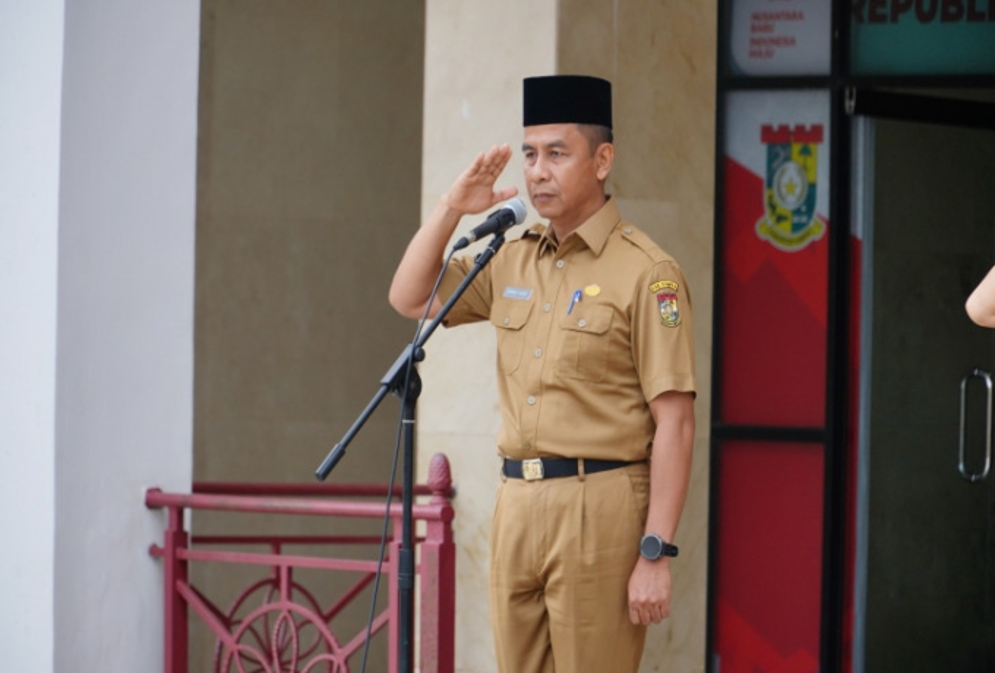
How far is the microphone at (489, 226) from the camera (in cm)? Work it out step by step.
Edge pixels: (453, 245), (526, 207)
Actual span across the line of sight ≈ 17.0 cm
Apparent span = √((526 - 453)² + (245 - 207)²) = 82 px
Focal length ≈ 3290 px
Depth = focal length × actual span / apparent span = 3290 × 17.0 / 82 = 682.1 cm
